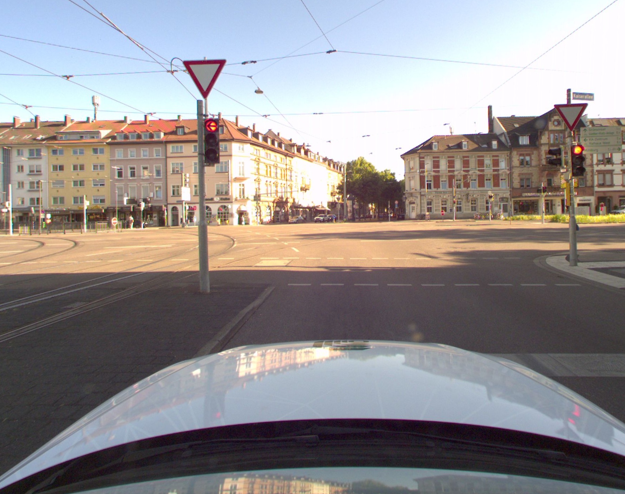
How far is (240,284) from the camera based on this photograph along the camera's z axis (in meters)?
7.26

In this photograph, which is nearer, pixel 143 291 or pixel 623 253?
pixel 143 291

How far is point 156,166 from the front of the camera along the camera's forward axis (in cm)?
5941

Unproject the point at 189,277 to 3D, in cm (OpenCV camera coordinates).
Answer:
(-277, 66, 820)

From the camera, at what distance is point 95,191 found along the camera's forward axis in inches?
2386

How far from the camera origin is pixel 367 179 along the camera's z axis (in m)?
66.2

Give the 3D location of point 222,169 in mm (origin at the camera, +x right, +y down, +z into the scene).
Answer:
(-15181, -13115, 58801)

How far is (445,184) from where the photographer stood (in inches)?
2202

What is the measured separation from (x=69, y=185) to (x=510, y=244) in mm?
69090

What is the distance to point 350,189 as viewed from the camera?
67524 millimetres

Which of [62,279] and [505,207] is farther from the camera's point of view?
[505,207]

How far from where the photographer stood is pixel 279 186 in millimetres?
70520

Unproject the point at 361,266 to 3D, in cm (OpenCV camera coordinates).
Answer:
(134, 50, 917)

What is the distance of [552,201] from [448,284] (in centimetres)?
6650

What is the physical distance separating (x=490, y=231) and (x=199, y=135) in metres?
19.5

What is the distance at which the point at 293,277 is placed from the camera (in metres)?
7.93

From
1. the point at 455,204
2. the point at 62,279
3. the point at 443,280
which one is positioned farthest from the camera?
the point at 455,204

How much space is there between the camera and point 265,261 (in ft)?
33.9

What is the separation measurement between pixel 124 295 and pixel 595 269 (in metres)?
10.3

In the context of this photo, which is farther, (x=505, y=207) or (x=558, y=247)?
(x=505, y=207)

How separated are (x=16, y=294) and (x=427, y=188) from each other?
183 ft

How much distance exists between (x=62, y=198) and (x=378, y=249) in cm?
6618

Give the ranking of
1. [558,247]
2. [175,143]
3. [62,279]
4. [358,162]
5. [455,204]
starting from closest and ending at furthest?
1. [62,279]
2. [558,247]
3. [455,204]
4. [175,143]
5. [358,162]
